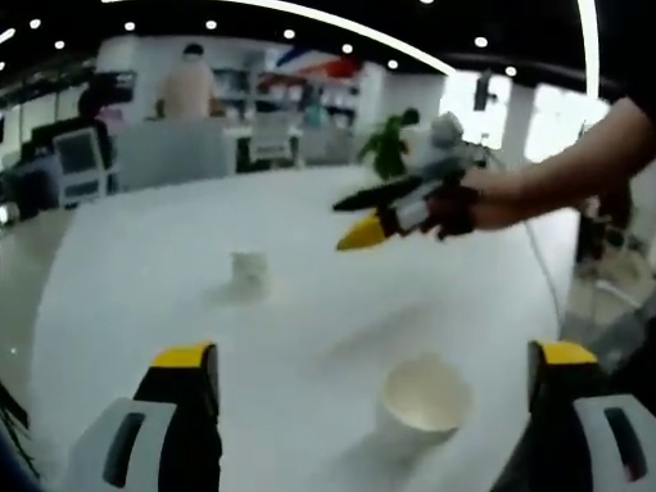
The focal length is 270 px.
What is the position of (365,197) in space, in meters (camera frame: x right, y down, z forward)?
(0.052, -0.069, 0.379)

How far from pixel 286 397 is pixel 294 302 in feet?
0.578

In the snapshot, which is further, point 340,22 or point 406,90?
point 406,90

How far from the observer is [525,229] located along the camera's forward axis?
0.845 m

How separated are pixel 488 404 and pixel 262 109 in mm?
5472

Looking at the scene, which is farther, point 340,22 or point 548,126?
point 548,126

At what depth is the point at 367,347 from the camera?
0.356 meters

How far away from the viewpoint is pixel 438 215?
0.317 meters

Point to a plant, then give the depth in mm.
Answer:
(392,145), 762 mm

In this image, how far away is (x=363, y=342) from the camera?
0.366 meters

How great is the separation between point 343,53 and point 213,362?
6625 mm

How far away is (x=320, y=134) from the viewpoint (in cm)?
291.6

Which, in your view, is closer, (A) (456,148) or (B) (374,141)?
(A) (456,148)

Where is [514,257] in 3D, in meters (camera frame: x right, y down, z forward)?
(0.503, 0.039, 0.621)

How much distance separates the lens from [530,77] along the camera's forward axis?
11.468 feet

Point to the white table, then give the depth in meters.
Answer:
(312, 234), 0.659 meters

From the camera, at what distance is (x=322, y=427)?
0.247m

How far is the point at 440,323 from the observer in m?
0.404

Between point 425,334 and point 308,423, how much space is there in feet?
0.726
